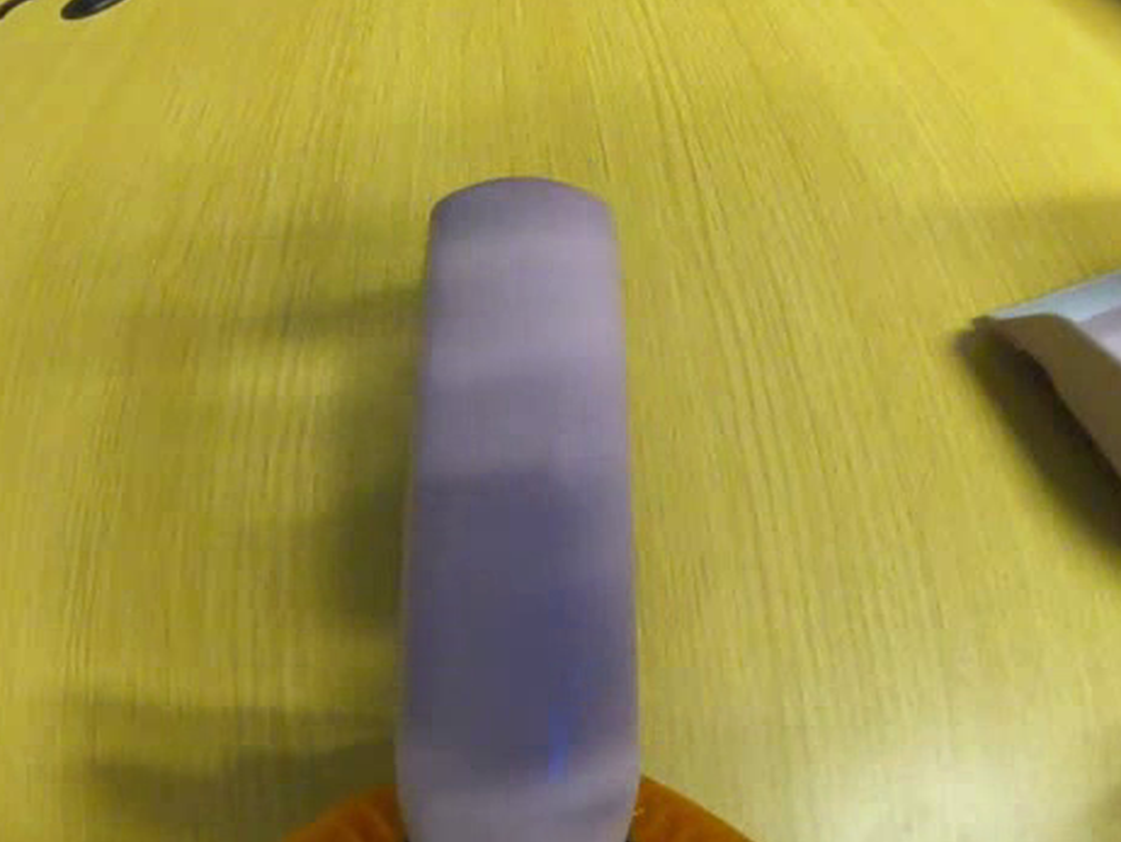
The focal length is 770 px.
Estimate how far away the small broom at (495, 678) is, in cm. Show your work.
Actual size ≈ 3.6 cm
Edges: (401, 678), (636, 678)
Size in pixels = 636 − 401 = 235 px
Depth = focal length × actual size / size in pixels = 770 × 3.6 / 235 = 11.8 cm
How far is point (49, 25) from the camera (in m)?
0.342
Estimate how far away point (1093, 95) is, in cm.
26.6
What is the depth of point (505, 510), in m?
0.118
